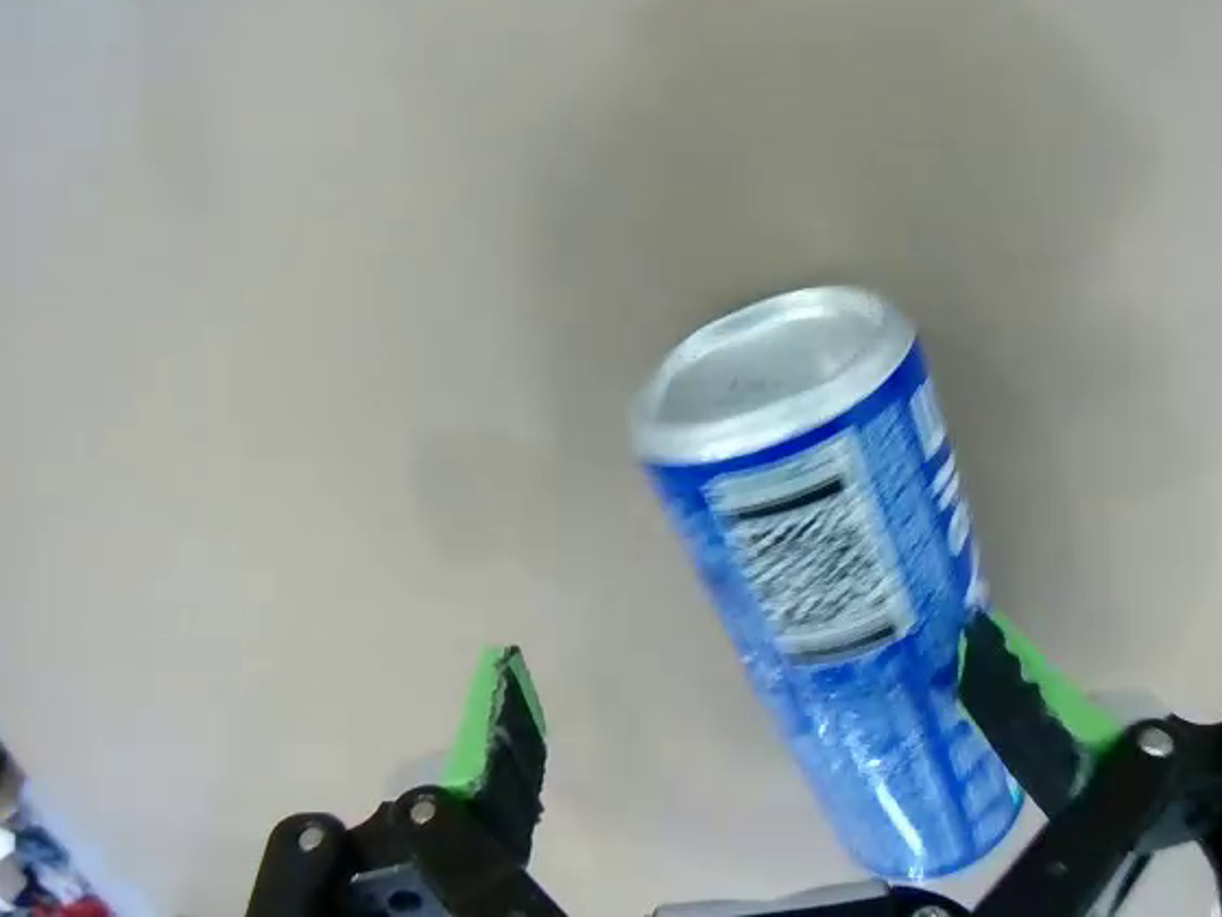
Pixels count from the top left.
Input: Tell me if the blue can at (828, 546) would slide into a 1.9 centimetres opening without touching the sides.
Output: No.
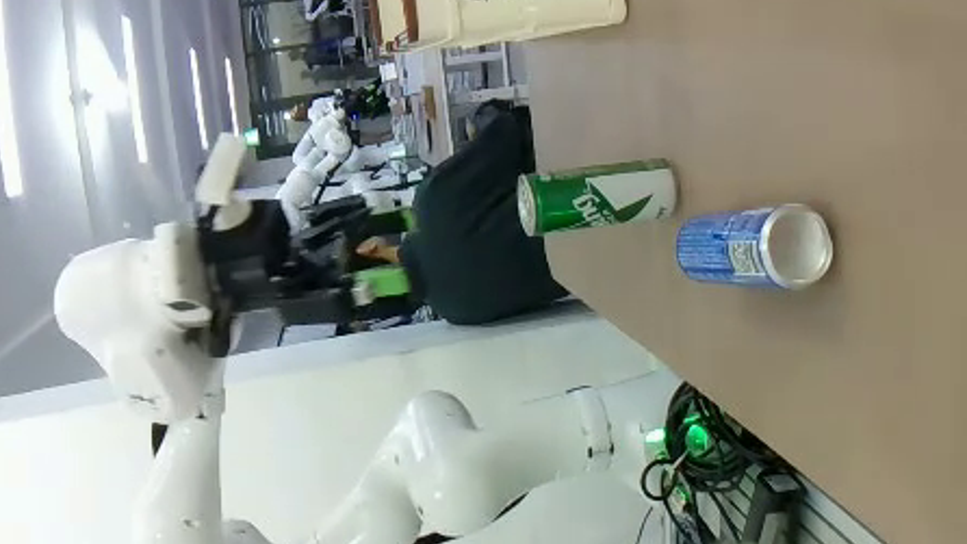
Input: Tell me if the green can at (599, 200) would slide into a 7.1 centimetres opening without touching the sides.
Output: Yes.
